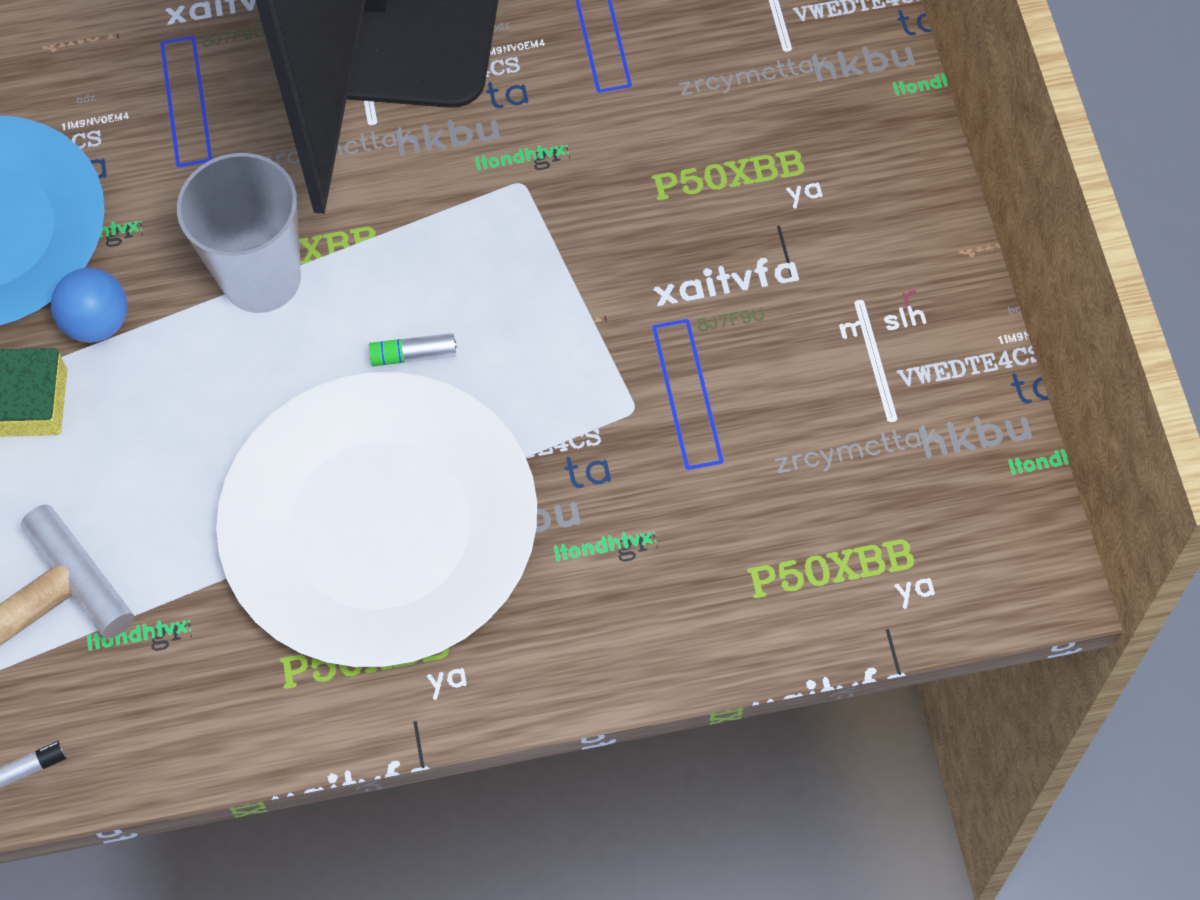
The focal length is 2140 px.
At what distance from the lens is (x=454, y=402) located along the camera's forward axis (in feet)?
5.26

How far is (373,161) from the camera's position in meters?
1.72

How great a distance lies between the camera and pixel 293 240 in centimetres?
159.4

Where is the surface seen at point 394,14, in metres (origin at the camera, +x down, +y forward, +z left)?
(-0.359, 1.765, 0.169)

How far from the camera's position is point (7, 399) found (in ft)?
5.23

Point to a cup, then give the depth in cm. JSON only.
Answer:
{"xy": [244, 220], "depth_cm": 165.3}

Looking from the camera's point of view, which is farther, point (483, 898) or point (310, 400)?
point (483, 898)

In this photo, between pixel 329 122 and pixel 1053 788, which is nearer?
pixel 329 122

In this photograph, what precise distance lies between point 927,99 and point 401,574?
0.58 metres

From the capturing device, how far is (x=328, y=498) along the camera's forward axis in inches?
62.49

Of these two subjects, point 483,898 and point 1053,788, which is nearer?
point 1053,788

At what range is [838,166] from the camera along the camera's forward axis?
5.594ft

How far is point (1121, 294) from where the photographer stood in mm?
1403

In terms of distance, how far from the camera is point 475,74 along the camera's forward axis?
68.43 inches

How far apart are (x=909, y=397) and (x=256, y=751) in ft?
1.80

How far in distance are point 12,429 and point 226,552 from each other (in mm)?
199

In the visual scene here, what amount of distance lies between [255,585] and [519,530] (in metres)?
0.19

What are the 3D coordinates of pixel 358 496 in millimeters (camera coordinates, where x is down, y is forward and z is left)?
(34, 1587, 179)

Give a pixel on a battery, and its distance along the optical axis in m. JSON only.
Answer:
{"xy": [412, 349], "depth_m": 1.624}
